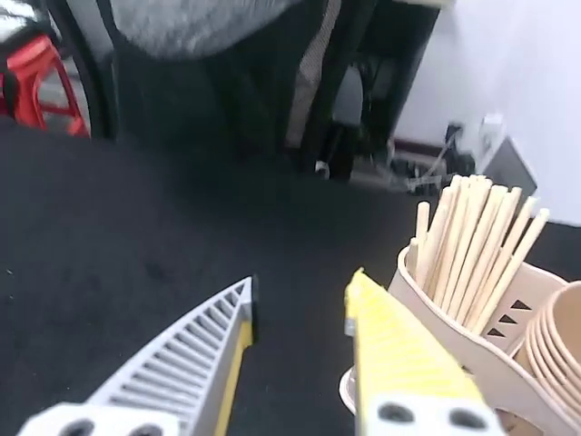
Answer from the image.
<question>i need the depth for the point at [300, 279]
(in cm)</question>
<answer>about 41.7 centimeters</answer>
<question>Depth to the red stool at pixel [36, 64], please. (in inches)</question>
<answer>about 44.2 inches</answer>
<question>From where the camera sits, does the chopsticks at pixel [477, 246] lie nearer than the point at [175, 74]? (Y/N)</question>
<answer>Y</answer>
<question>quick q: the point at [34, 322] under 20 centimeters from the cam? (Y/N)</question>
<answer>N</answer>
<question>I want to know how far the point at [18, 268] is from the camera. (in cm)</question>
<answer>about 38.6 centimeters</answer>
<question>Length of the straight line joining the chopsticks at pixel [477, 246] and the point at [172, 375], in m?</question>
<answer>about 0.217 meters</answer>
